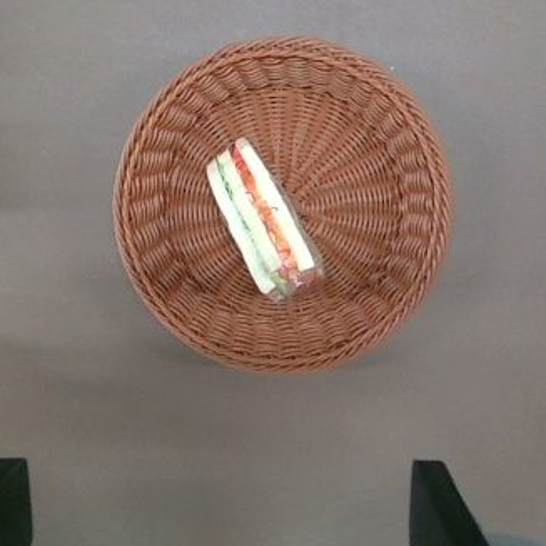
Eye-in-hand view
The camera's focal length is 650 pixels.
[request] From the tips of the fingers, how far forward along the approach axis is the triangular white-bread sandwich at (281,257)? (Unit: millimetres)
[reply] about 344 millimetres
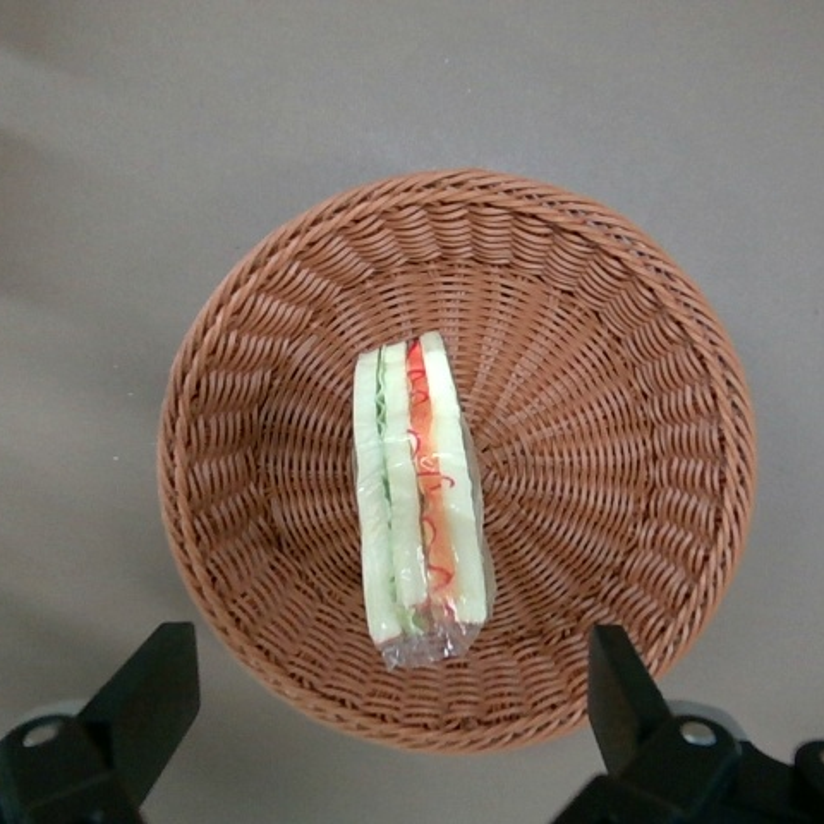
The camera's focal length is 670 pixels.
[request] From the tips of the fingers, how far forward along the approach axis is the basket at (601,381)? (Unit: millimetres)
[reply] about 203 millimetres
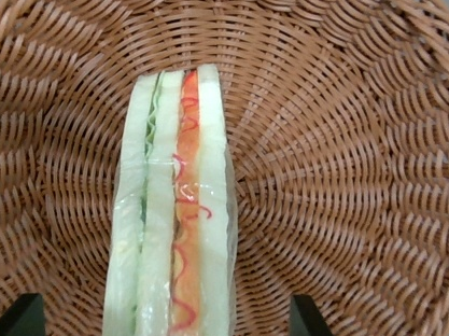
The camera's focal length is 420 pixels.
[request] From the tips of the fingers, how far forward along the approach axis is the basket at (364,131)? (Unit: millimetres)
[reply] about 93 millimetres
